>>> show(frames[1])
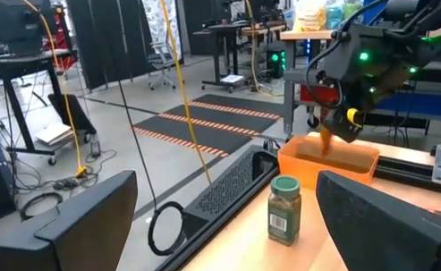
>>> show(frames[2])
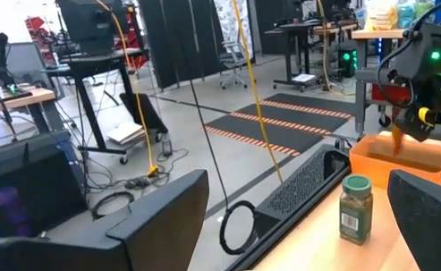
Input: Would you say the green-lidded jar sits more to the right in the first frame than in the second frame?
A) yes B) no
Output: B)
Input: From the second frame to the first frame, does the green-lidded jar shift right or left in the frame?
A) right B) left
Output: B)
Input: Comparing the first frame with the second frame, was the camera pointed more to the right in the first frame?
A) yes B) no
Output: A)
